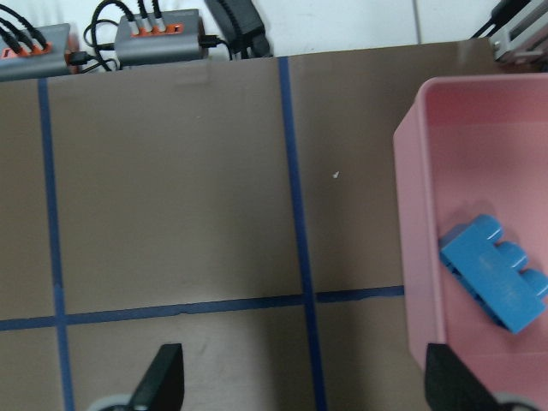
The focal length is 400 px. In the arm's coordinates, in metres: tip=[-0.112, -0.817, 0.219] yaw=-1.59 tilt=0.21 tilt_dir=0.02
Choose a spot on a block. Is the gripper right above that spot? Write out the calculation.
Block: at (488, 265)
Spot straight below the gripper: (294, 288)
Error right in the picture ≈ 0.168 m
Error up in the picture ≈ 0.020 m
Picture right, in the arm's axes = (cos(yaw), sin(yaw)) = (cos(-1.59), sin(-1.59)) = (-0.019, -1.000)
Picture up, in the arm's axes = (-sin(yaw), cos(yaw)) = (1.000, -0.019)
Move = error right × picture right + error up × picture up = 0.168 × (-0.019, -1.000) + 0.020 × (1.000, -0.019) = (0.017, -0.168) m
Target = tip + move = (-0.112, -0.817) + (0.017, -0.168) = (-0.095, -0.985) m
Distance to move = √(0.017² + (-0.168)²) = 0.169 m
Lined up (within 0.02 m)? 0.169 ≥ 0.02, so no
